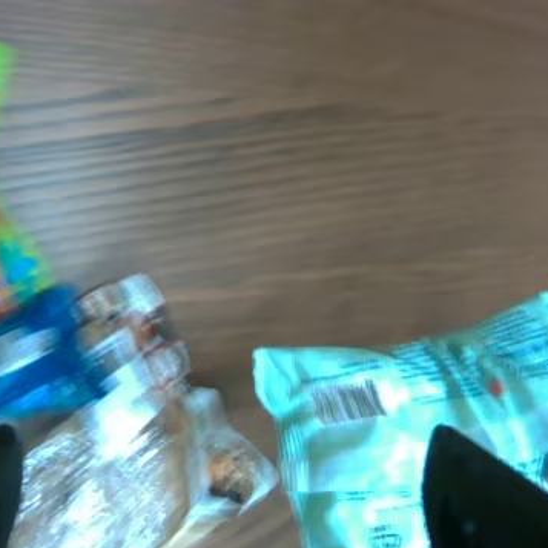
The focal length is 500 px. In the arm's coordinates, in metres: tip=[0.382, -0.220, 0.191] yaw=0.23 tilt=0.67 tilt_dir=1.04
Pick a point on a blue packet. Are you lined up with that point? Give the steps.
Blue packet: at (46, 384)
Spot straight below the gripper: (53, 353)
Gap right in the image ≈ -0.003 m
Gap up in the image ≈ -0.015 m
Image right, in the arm's axes = (cos(yaw), sin(yaw)) = (cos(0.23), sin(0.23)) = (0.974, 0.228)
Image up, in the arm's axes = (-sin(yaw), cos(yaw)) = (-0.228, 0.974)
Move = gap right × image right + gap up × image up = -0.003 × (0.974, 0.228) + (-0.015) × (-0.228, 0.974) = (0.000, -0.015) m
Target = tip + move = (0.382, -0.220) + (0.000, -0.015) = (0.382, -0.235) m
Distance to move = √(0.000² + (-0.015)²) = 0.015 m
Lined up (within 0.02 m)? 0.015 < 0.02, so yes
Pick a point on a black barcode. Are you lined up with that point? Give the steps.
Black barcode: at (346, 401)
Spot straight below the gripper: (53, 353)
Gap right in the image ≈ 0.075 m
Gap up in the image ≈ -0.007 m
Image right, in the arm's axes = (cos(yaw), sin(yaw)) = (cos(0.23), sin(0.23)) = (0.974, 0.228)
Image up, in the arm's axes = (-sin(yaw), cos(yaw)) = (-0.228, 0.974)
Move = gap right × image right + gap up × image up = 0.075 × (0.974, 0.228) + (-0.007) × (-0.228, 0.974) = (0.075, 0.010) m
Target = tip + move = (0.382, -0.220) + (0.075, 0.010) = (0.457, -0.210) m
Distance to move = √(0.075² + 0.010²) = 0.076 m
Lined up (within 0.02 m)? 0.076 ≥ 0.02, so no
